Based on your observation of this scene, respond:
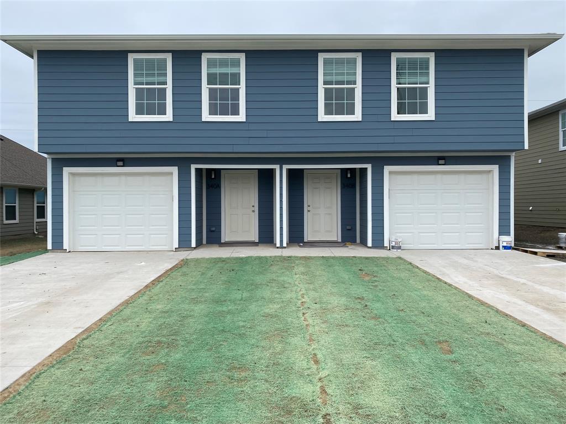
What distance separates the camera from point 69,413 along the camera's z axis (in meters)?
2.39

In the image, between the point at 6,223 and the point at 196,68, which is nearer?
the point at 196,68

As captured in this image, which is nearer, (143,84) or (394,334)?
(394,334)

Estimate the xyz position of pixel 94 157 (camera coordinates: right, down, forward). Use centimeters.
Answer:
(-502, -146, 952)

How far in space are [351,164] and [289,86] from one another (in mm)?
2611

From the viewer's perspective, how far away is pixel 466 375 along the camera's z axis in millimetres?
2891

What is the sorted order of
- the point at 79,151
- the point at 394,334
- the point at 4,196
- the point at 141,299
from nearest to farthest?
the point at 394,334 → the point at 141,299 → the point at 79,151 → the point at 4,196

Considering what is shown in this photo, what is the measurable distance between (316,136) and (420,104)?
2812 mm

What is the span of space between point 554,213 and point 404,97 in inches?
355

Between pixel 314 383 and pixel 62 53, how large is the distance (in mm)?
10046

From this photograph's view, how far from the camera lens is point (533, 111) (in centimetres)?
1391

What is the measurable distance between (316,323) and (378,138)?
6.31 meters

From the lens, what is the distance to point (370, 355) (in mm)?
3252

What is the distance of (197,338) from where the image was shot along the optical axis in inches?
144

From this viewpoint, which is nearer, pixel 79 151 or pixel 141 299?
pixel 141 299

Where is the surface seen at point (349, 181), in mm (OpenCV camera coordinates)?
(1998, -911, 10820)

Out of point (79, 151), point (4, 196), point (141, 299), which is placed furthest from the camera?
point (4, 196)

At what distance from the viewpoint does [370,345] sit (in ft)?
11.4

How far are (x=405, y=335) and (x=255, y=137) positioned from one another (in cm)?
664

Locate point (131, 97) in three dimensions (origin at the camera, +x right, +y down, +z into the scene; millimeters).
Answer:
(-3857, -2901, 9094)

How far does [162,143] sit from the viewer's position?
9.11 meters

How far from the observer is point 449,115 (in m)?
9.12

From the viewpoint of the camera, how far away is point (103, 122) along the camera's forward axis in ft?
29.8
